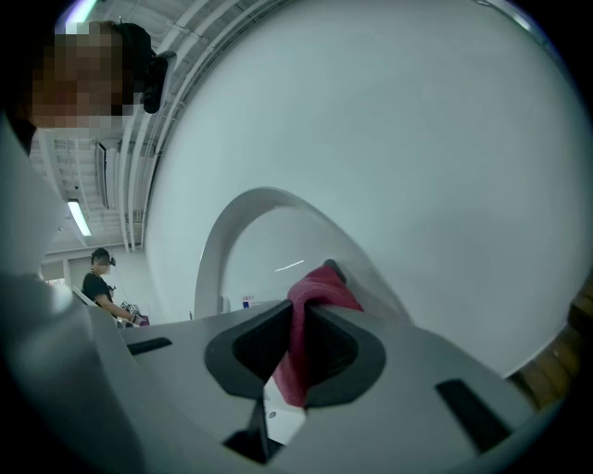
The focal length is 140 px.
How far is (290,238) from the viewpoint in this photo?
0.21 m

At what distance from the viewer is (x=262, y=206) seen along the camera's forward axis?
0.803 ft

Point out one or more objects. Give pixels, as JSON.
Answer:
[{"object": "bystander", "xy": [98, 282]}, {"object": "ceiling strip light", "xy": [79, 217]}]

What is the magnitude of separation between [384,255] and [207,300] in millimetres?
360

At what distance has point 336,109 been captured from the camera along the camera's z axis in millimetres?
222

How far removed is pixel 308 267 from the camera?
0.19 meters

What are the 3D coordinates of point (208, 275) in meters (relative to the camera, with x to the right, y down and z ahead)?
(-0.204, 0.095, 0.282)

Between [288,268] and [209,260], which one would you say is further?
[209,260]

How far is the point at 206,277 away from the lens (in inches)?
10.94

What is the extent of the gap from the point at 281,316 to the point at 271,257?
148 mm

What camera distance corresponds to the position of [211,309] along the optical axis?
274 millimetres

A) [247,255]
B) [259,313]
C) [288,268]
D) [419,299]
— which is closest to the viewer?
[259,313]

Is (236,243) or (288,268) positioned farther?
(236,243)

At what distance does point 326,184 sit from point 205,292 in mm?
339

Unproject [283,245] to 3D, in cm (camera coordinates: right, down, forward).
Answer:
(-2.4, 1.8, 22.1)

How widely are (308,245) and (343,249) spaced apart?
5.1 centimetres

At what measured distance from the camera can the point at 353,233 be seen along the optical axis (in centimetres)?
18.5

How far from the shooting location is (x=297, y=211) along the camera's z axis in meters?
0.21
